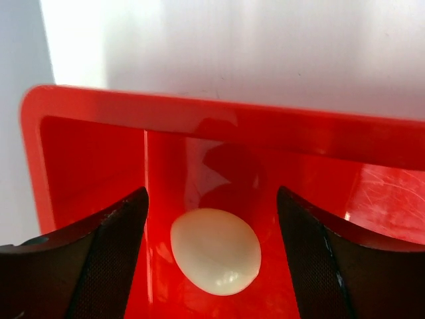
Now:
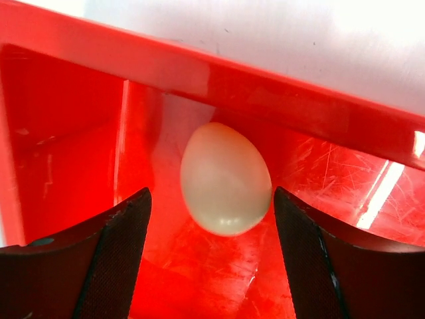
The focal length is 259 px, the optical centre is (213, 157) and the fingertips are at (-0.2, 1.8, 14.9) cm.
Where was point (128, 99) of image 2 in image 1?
[148, 146]
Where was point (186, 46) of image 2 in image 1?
[188, 96]
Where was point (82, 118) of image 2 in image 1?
[108, 168]
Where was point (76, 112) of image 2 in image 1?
[102, 164]
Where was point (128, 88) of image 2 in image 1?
[147, 136]
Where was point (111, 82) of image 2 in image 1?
[133, 133]
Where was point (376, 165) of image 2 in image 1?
[389, 176]
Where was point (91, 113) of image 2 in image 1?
[116, 163]
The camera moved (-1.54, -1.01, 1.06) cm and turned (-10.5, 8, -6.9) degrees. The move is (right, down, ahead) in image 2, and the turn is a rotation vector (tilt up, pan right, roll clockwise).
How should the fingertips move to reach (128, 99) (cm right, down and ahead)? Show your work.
In image 1: (148, 146)
Lens distortion: small
With the camera's turn undone = (148, 146) rotated by (10.5, -8, 6.9) degrees = (110, 85)
Disparity in x = 110 − 128 = -18 px
Pixels from centre = 110 − 213 = -103 px
Depth = (focal length × move right − pixels from centre × move ahead) ÷ disparity = (259 × (-1.54) − (-103) × 1.06) ÷ (-18) = (-398.86 − (-109.18)) ÷ (-18) = -289.68 ÷ (-18) = 16.1 cm
Right of the camera = (x − centre x) × depth ÷ focal length = (128 − 213) × 16.1 ÷ 259 = -5.3 cm
Down from the camera = (y − centre y) × depth ÷ focal length = (99 − 157) × 16.1 ÷ 259 = -3.6 cm
From the fingertips = (right, down, depth) − fingertips = (-5.3, -3.6, 16.1) − (-0.2, 1.8, 14.9) = (-5.1, -5.4, 1.2) cm
Is that point where the fingertips would close? no
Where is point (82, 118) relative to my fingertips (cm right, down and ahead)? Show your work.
In image 1: (108, 168)
Lens distortion: small
With the camera's turn undone = (108, 168) rotated by (10.5, -8, 6.9) degrees = (64, 103)
Disparity in x = 64 − 82 = -18 px
Pixels from centre = 64 − 213 = -149 px
Depth = (focal length × move right − pixels from centre × move ahead) ÷ disparity = (259 × (-1.54) − (-149) × 1.06) ÷ (-18) = (-398.86 − (-157.94)) ÷ (-18) = -240.92 ÷ (-18) = 13.4 cm
Right of the camera = (x − centre x) × depth ÷ focal length = (82 − 213) × 13.4 ÷ 259 = -6.8 cm
Down from the camera = (y − centre y) × depth ÷ focal length = (118 − 157) × 13.4 ÷ 259 = -2.0 cm
From the fingertips = (right, down, depth) − fingertips = (-6.8, -2.0, 13.4) − (-0.2, 1.8, 14.9) = (-6.6, -3.8, -1.5) cm
Is that point where the fingertips would close? no
